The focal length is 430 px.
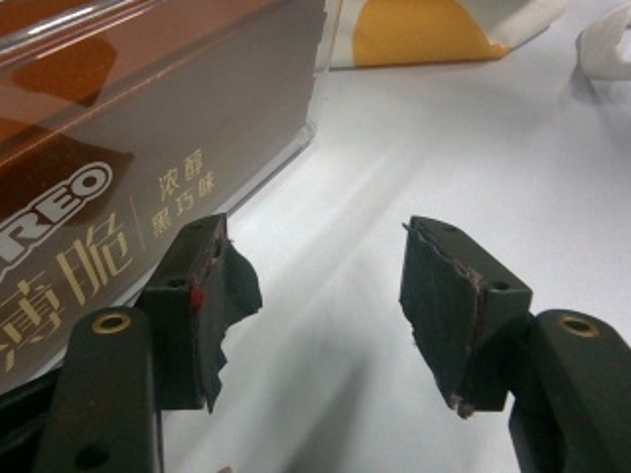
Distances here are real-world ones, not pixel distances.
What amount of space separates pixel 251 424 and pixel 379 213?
0.084 meters

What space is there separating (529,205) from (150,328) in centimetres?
15.3

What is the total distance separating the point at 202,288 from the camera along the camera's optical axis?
7.2cm

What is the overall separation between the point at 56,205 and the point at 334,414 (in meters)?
0.083

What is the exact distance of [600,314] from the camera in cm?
14.6

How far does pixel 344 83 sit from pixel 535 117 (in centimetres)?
9.1

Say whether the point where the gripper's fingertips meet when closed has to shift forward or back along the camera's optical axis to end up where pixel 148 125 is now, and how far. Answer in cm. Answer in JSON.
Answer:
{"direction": "back", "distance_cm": 2.3}

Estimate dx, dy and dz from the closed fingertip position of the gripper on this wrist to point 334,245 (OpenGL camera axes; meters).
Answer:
(0.006, -0.001, -0.033)

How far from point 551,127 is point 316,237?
0.133 metres

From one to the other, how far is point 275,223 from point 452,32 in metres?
0.133

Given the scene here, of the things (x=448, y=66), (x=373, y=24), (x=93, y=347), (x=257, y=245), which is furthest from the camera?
(x=448, y=66)

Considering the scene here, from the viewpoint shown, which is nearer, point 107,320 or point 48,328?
point 107,320

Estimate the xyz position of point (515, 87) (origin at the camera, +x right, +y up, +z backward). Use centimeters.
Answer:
(9.9, 7.4, -22.2)

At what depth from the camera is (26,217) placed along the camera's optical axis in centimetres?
7.2

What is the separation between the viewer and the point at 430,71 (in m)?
0.218

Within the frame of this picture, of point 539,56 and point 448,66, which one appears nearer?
point 448,66

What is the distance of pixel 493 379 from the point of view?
0.249 ft

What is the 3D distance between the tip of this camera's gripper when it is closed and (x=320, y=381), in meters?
0.037

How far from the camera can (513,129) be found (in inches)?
7.89

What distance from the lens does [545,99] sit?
0.719 feet

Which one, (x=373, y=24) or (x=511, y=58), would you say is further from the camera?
(x=511, y=58)

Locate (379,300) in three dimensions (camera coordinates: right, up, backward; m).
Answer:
(0.019, -0.020, -0.135)

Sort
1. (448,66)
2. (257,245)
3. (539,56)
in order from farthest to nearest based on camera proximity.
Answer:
(539,56) > (448,66) > (257,245)

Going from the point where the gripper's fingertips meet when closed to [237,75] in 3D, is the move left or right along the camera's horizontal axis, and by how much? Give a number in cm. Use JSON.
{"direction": "left", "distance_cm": 2.0}

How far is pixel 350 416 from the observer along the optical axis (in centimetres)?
11.2

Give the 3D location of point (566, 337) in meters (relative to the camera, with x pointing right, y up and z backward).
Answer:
(0.037, -0.015, -0.066)

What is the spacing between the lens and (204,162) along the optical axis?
0.115 m
